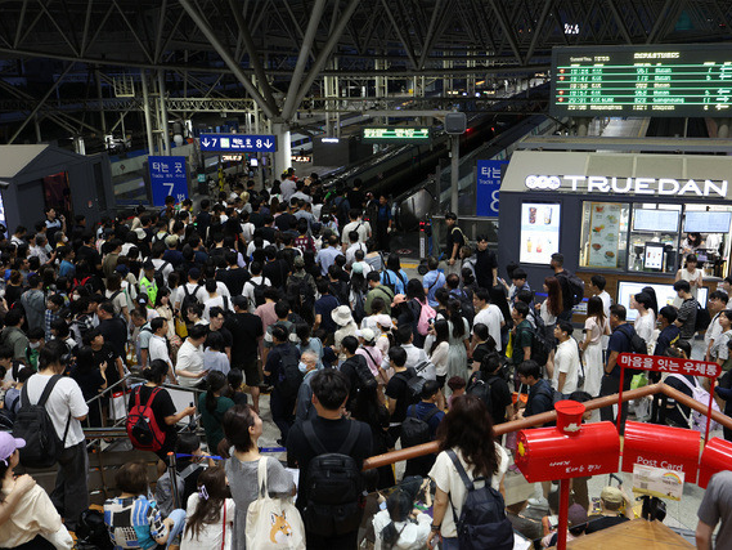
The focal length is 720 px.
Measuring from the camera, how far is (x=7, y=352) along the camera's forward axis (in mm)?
6691

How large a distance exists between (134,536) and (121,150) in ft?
94.9

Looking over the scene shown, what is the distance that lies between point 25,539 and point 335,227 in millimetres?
9077

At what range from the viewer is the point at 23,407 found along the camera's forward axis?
539 cm

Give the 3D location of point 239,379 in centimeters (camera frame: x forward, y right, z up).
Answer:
(605, -107, -88)

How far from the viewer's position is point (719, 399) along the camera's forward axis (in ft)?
22.6

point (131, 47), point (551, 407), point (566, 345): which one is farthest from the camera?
point (131, 47)

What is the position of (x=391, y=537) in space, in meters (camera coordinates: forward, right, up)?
(4.37, 0.16, -1.60)

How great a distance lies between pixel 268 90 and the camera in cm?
1721

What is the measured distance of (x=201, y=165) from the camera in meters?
24.0

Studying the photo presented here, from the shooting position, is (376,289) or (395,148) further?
(395,148)

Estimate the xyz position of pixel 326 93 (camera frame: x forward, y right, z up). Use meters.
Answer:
(29.12, -1.63, 7.38)

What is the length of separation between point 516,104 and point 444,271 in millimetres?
26591

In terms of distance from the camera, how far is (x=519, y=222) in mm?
11968

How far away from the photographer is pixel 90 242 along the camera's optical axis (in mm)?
10889

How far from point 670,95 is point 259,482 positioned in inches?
437

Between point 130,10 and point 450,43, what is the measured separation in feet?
90.5

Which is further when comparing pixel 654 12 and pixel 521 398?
pixel 654 12

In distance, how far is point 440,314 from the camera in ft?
27.9

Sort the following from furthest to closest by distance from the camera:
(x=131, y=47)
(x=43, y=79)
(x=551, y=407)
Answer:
(x=43, y=79)
(x=131, y=47)
(x=551, y=407)

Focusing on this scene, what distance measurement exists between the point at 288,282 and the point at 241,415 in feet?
17.5

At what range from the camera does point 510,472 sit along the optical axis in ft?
15.3

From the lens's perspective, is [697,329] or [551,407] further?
[697,329]
